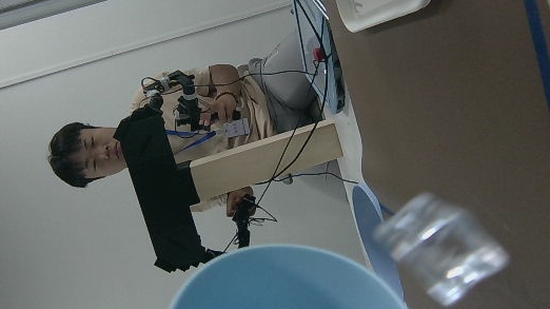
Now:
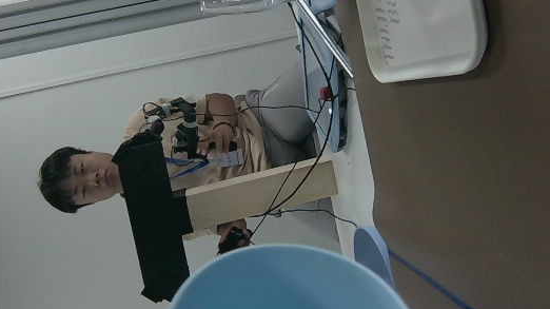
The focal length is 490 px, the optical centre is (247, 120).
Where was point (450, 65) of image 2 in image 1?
[408, 4]
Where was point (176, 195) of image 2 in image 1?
[180, 167]
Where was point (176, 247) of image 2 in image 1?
[185, 218]
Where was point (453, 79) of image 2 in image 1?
[414, 19]
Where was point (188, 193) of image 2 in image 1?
[192, 165]
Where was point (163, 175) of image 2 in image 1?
[165, 148]
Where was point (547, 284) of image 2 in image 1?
[514, 221]
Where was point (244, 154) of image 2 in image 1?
[250, 123]
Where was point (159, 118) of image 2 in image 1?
[158, 92]
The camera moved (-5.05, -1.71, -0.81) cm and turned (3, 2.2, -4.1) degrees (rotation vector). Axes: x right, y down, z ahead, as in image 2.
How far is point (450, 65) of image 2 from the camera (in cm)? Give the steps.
In image 1: (408, 4)
Lens distortion: small
Corrected for the turn = (408, 4) rotated by (-3, -2.2, 4.1) degrees = (393, 43)
Shift in x = 393 - 450 = -57 px
Pixels from centre = 393 - 247 = 146 px
Depth = (focal length × move right - pixels from centre × move ahead) / shift = (490 × (-5.05) - 146 × (-0.81)) / (-57) = (-2474.5 - (-118.26)) / (-57) = -2356.24 / (-57) = 41.3 cm
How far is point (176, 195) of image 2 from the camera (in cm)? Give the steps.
In image 1: (180, 167)
Lens distortion: small
Corrected for the turn = (180, 167) rotated by (-3, -2.2, 4.1) degrees = (156, 188)
Shift in x = 156 - 176 = -20 px
Pixels from centre = 156 - 247 = -91 px
Depth = (focal length × move right - pixels from centre × move ahead) / shift = (490 × (-5.05) - (-91) × (-0.81)) / (-20) = (-2474.5 - 73.71) / (-20) = -2548.21 / (-20) = 127.4 cm
